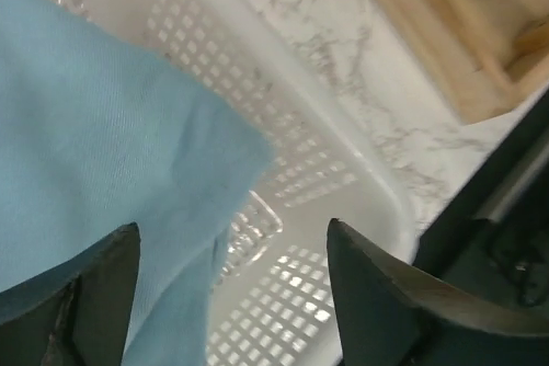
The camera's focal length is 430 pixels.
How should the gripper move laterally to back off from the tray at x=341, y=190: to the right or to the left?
left

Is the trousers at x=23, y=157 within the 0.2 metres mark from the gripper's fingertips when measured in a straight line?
yes

